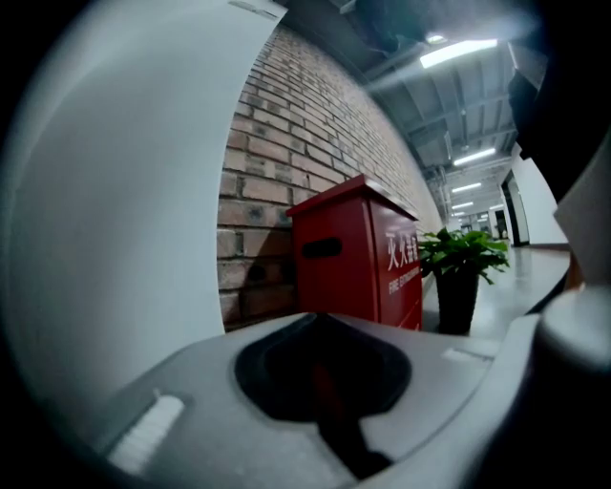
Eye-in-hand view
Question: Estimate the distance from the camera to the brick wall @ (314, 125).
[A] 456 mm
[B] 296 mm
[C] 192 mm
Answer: [A] 456 mm

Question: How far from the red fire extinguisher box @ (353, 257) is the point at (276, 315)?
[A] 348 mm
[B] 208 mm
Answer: [B] 208 mm

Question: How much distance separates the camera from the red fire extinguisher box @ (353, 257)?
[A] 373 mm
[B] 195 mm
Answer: [B] 195 mm

